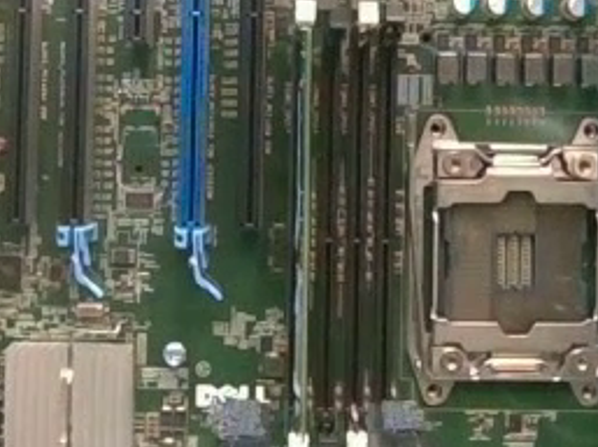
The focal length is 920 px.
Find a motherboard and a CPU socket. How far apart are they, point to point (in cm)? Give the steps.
Motherboard: at (292, 150), depth ≈ 33.3 cm
CPU socket: at (515, 294), depth ≈ 33.0 cm
Difference across the image ≈ 9.6 cm
Depth difference = 33.3 − 33.0 = 0.3 cm
Total distance = √(difference across the image² + depth difference²) = √(9.6² + 0.3²) = 9.6 cm
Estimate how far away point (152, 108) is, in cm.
33.4
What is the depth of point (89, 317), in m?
0.33
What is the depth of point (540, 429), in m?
0.33
